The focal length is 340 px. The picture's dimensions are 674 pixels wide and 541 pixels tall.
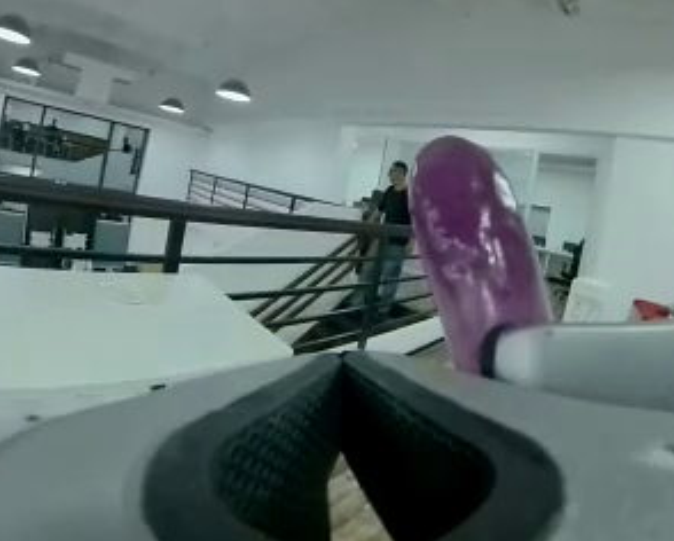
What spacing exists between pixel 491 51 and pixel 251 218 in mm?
3578

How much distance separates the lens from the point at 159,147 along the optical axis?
716.5 cm

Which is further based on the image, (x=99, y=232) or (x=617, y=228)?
(x=99, y=232)

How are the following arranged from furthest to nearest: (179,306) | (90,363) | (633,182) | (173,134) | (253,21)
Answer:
(173,134) → (253,21) → (633,182) → (179,306) → (90,363)

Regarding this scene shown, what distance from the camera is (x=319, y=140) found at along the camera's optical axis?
5468 millimetres

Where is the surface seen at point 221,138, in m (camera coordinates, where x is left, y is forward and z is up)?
(2.568, 6.967, 2.809)

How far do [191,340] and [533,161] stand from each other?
18.338ft

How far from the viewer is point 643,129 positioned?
2.438 meters

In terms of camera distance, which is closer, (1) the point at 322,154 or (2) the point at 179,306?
(2) the point at 179,306

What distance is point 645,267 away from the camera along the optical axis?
8.441 feet

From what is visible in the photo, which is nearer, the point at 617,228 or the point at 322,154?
the point at 617,228

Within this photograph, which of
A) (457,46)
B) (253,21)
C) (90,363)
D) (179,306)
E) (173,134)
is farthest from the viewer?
(173,134)

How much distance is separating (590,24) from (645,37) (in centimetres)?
59.0

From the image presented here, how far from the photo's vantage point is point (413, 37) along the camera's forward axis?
149.21 inches

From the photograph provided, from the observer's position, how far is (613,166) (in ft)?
8.638

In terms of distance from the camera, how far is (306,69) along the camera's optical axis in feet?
16.562

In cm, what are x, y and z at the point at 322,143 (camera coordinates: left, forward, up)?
(25.5, 544.2, 209.4)

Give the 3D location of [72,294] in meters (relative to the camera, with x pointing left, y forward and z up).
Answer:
(0.756, 0.878, -0.101)

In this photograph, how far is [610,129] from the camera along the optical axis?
265.3cm

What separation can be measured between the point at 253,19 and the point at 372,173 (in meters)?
3.334

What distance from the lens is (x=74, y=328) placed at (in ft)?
2.444

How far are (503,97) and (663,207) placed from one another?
2.024m

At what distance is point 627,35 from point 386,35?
301.6cm
